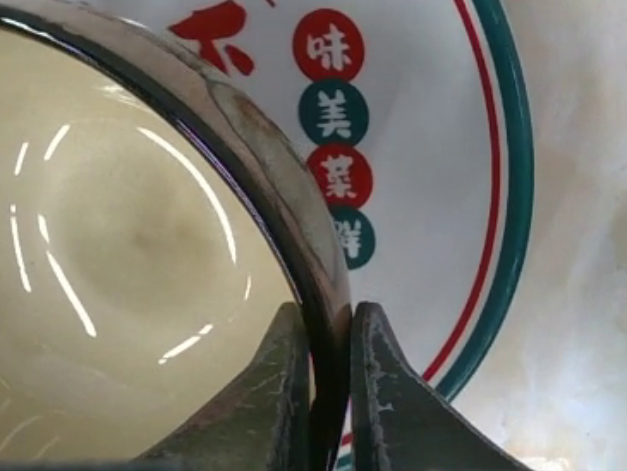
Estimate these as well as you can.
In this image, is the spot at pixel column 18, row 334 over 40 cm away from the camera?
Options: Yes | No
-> No
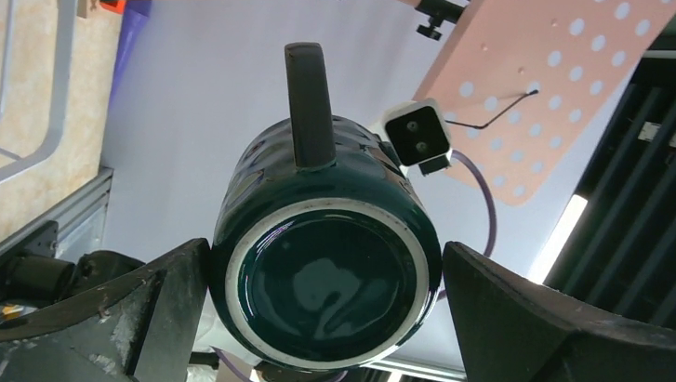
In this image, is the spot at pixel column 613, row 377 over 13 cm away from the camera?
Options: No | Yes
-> No
